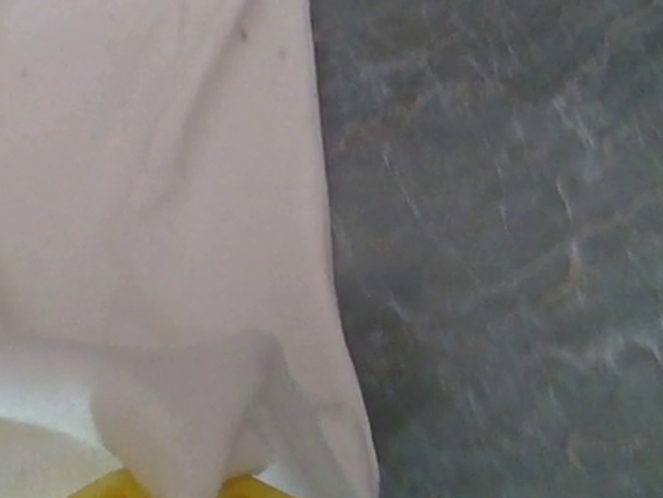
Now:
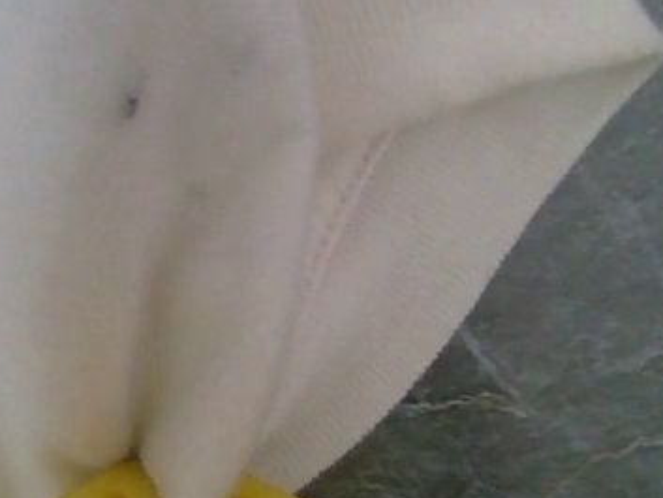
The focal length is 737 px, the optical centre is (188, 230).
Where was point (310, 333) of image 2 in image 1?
[327, 304]
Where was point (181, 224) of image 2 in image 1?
[271, 265]
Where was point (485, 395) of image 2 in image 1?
[404, 328]
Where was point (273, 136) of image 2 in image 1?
[305, 227]
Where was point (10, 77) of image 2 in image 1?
[196, 214]
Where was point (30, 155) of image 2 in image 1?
[206, 244]
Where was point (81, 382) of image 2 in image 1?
[234, 335]
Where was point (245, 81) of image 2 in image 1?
[292, 208]
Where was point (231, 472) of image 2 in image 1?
moved
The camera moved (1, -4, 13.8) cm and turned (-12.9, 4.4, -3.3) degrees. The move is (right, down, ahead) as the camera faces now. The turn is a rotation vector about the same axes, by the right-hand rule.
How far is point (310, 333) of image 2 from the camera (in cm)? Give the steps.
In image 1: (327, 304)
Lens distortion: small
Without the rotation = (327, 304) rotated by (12.9, -4.4, 3.3) degrees = (269, 144)
Shift in y = 144 − 333 = -189 px
Pixels from centre = 144 − 230 = -86 px
Depth = (focal length × move down − pixels from centre × move ahead) / shift = (737 × (-4) − (-86) × 13.8) / (-189) = (-2948 − (-1186.8)) / (-189) = -1761.2 / (-189) = 9.3 cm
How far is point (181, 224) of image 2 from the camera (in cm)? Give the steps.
In image 1: (271, 265)
Lens distortion: small
Without the rotation = (271, 265) rotated by (12.9, -4.4, 3.3) degrees = (217, 101)
Shift in y = 101 − 224 = -123 px
Pixels from centre = 101 − 230 = -129 px
Depth = (focal length × move down − pixels from centre × move ahead) / shift = (737 × (-4) − (-129) × 13.8) / (-123) = (-2948 − (-1780.2)) / (-123) = -1167.8 / (-123) = 9.5 cm
